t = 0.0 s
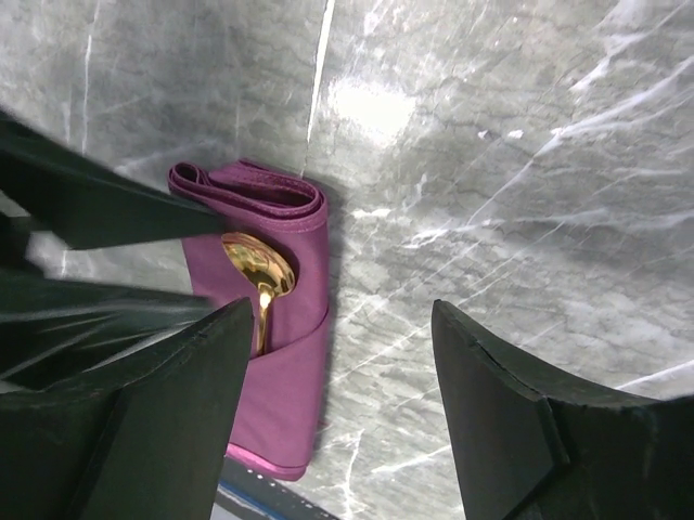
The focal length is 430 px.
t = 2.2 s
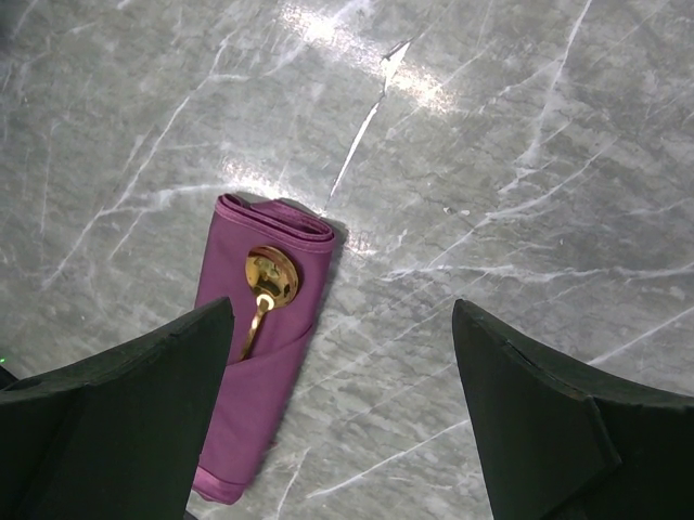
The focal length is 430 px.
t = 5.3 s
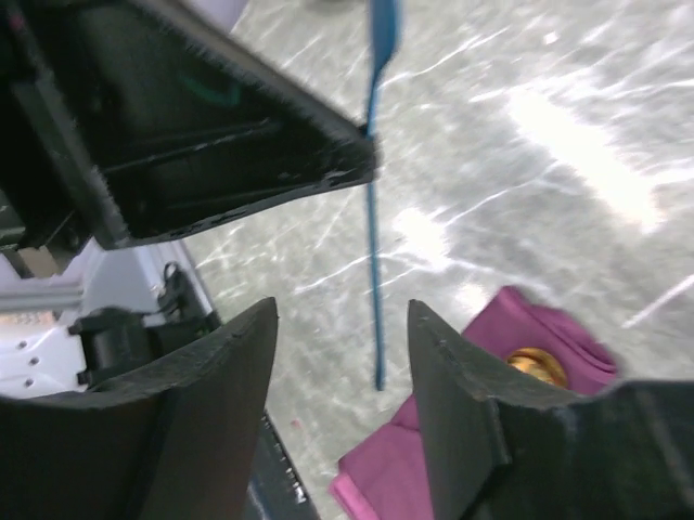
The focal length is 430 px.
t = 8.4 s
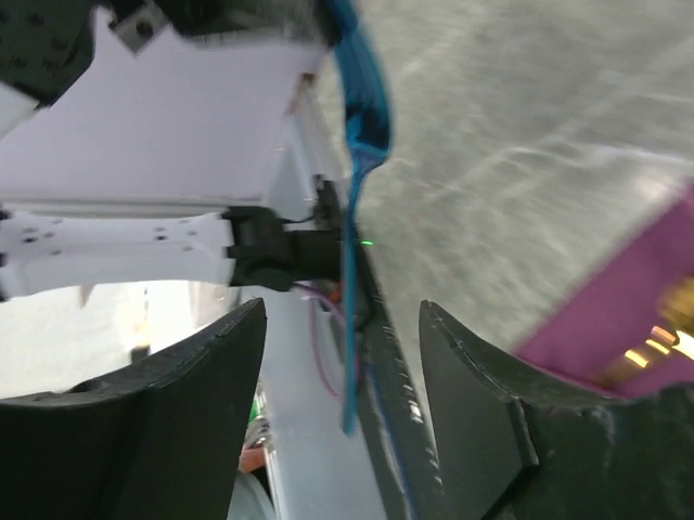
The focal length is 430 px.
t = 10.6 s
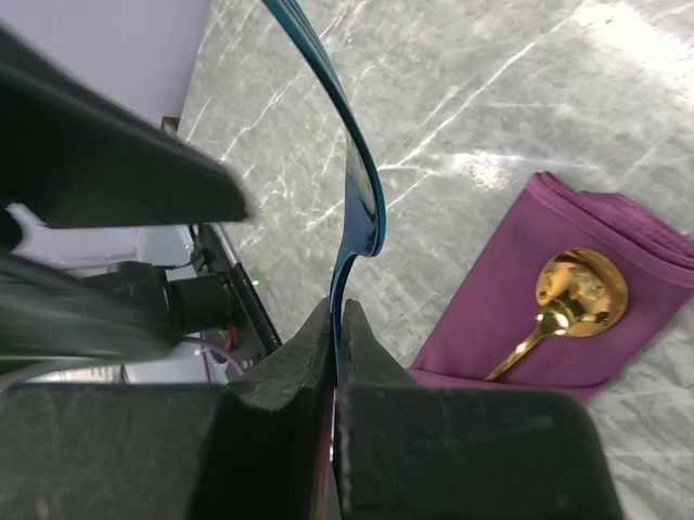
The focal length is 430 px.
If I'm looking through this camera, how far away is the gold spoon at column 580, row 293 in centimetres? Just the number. 19.4
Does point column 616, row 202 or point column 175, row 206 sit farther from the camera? point column 616, row 202
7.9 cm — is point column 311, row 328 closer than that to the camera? no
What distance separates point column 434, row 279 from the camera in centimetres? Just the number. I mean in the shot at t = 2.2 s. 26.9
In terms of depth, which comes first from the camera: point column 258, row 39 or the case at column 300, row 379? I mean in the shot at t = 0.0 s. point column 258, row 39
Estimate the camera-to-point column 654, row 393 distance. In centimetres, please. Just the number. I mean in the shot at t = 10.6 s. 19.9
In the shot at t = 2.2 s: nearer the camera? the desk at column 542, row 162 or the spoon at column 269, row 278 desk
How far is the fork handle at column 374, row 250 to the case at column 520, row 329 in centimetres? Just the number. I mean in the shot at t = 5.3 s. 14.6
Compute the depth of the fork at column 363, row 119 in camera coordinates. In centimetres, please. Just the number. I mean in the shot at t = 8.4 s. 12.9
